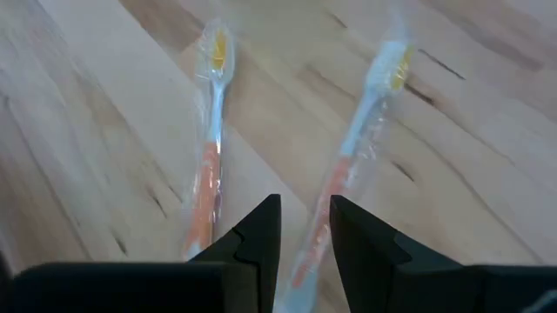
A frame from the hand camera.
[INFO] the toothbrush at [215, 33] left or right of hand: Left
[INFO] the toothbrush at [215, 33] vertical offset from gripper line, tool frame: Up: 7 centimeters
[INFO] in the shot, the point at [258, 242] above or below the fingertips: Below
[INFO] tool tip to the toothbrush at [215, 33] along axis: 9 centimeters
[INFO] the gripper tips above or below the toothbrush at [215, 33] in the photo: Below
